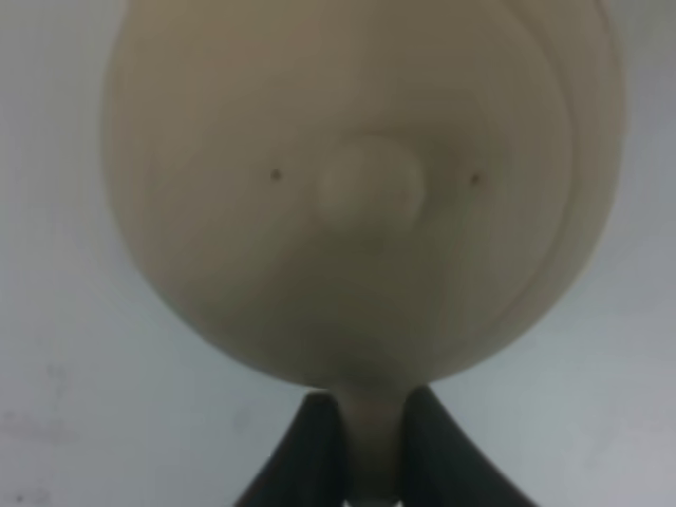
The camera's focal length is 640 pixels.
Q: For this image, determine the depth of the spot at x=530, y=180. I need it in m. Return JSON.
A: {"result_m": 0.150}
Q: The spot at x=108, y=321 nearer to the lens than the spot at x=245, y=151? Return JSON.
A: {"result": false}
Q: What's the depth of the spot at x=401, y=27 in this frame (m)? Return JSON.
A: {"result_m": 0.135}
Q: How far is the spot at x=245, y=151 to the spot at x=108, y=321 (m)? Return JSON.
A: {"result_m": 0.064}
